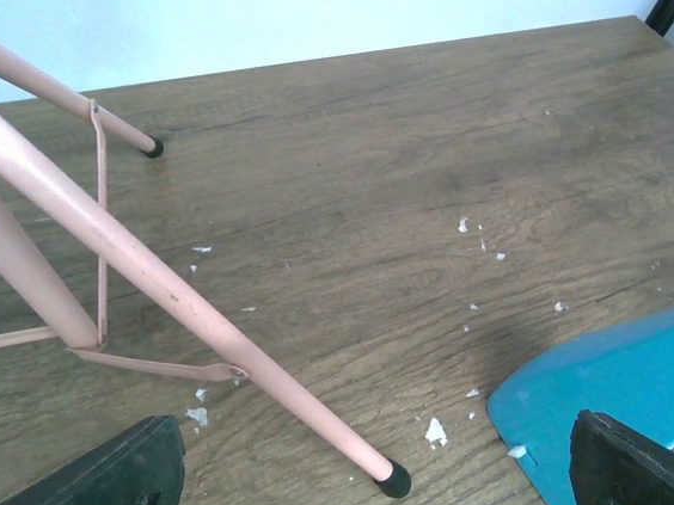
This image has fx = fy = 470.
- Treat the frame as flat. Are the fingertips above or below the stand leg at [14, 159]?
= below
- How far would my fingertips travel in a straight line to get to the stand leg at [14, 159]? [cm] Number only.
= 13.7
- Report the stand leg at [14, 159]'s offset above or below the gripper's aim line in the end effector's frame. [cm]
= 4.3 up
